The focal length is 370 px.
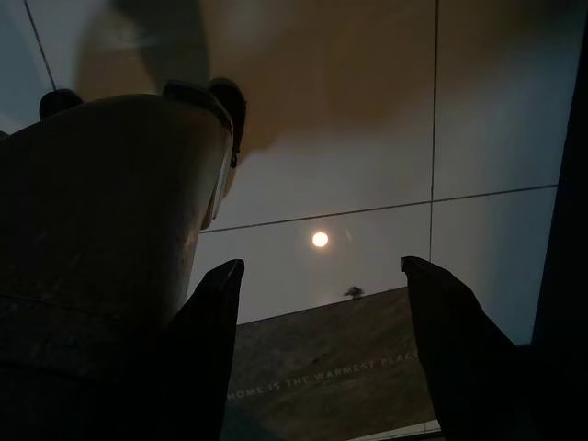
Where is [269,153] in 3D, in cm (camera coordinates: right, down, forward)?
(-3.9, -9.5, 58.8)

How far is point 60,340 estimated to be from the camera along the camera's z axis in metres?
0.071

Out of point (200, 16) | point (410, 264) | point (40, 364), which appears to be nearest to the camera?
point (40, 364)

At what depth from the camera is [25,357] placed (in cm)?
6.5

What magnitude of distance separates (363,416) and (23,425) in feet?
2.924

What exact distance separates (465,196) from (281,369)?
0.493 m

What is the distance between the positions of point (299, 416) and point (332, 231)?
0.448 meters

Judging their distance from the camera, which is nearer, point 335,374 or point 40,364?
point 40,364

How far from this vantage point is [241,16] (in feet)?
1.686

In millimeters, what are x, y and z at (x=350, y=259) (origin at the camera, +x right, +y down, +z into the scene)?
(102, 83, 674)

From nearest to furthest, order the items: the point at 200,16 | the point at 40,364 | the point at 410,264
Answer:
the point at 40,364, the point at 410,264, the point at 200,16

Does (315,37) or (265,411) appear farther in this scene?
(265,411)

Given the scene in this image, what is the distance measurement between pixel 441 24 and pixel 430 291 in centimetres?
57.6

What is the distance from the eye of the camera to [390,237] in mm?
664

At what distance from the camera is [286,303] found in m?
0.698

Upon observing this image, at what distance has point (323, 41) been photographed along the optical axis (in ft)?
1.762

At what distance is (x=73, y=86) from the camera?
0.527m

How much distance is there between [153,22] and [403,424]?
3.060ft

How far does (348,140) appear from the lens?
592 millimetres

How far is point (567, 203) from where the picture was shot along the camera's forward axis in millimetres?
651

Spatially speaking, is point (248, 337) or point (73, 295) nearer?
point (73, 295)

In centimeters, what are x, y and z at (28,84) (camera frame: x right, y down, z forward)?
(-37.8, -18.3, 52.1)

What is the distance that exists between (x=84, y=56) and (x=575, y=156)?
31.08 inches
